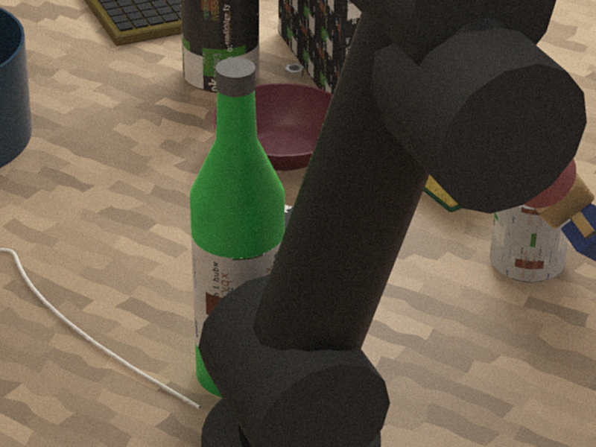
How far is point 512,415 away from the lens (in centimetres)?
124.8

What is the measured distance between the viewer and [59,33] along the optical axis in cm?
178.8

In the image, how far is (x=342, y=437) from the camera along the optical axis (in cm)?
111.6

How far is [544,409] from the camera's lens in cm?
125.5

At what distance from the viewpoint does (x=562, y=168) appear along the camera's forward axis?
3.201ft

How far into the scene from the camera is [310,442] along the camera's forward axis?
110.4cm

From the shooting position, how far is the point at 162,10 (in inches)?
70.95

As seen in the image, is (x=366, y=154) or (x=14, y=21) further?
(x=14, y=21)

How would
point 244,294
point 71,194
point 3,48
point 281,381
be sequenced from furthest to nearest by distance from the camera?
point 3,48 → point 71,194 → point 244,294 → point 281,381

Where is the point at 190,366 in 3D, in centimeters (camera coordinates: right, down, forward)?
(-9.4, 12.5, 129.4)

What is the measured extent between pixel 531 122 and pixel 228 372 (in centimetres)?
32.0

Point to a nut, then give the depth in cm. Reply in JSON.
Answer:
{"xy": [294, 71], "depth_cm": 169.8}

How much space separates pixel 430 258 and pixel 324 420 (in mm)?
365

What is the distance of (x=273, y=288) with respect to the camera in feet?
3.574

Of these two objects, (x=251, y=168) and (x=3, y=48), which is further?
(x=3, y=48)

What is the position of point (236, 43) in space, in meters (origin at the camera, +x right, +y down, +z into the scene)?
(-0.068, -0.199, 1.639)

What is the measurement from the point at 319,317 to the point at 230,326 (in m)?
0.090

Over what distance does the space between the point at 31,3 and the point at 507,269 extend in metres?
0.769
